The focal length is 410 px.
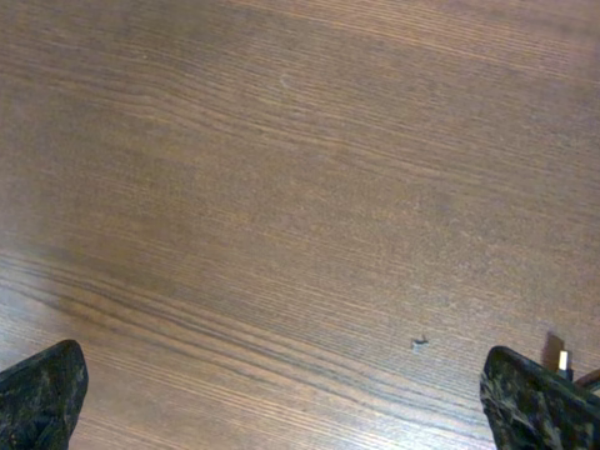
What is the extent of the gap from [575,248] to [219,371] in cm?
27.8

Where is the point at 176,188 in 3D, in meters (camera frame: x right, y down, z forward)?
(-0.096, -0.029, 0.311)

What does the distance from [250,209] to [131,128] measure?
0.380 feet

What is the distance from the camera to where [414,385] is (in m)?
0.30

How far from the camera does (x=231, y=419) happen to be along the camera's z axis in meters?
0.30

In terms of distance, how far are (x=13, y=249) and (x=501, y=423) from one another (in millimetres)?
350

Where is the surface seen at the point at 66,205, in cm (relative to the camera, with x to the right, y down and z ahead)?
(-18.4, -1.5, 31.2)

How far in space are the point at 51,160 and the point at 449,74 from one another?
1.048 feet

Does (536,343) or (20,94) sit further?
(20,94)

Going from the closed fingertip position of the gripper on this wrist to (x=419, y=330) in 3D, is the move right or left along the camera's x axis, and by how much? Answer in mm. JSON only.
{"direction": "right", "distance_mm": 91}

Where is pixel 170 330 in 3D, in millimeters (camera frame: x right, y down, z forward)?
(-98, 80, 303)

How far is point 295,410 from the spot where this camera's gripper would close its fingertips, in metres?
0.23

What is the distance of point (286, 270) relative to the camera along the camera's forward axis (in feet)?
1.00

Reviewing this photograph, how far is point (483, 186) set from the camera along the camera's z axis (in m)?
0.31

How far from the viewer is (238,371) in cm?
30.0

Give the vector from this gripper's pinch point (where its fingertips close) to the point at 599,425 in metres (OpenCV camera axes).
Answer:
(0.050, -0.003, -0.031)

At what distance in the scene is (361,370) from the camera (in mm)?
298

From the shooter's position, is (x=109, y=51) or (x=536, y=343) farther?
(x=109, y=51)

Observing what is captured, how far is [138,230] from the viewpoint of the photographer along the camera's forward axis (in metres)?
0.31

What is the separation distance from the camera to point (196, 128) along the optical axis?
0.32 metres

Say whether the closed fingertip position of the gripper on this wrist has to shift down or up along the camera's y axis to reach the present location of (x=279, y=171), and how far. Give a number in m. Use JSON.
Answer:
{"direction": "up", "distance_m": 0.075}

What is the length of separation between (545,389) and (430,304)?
9.16 inches

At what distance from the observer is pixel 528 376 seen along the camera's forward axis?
8.1 cm

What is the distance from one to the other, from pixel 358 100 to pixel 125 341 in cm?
25.6
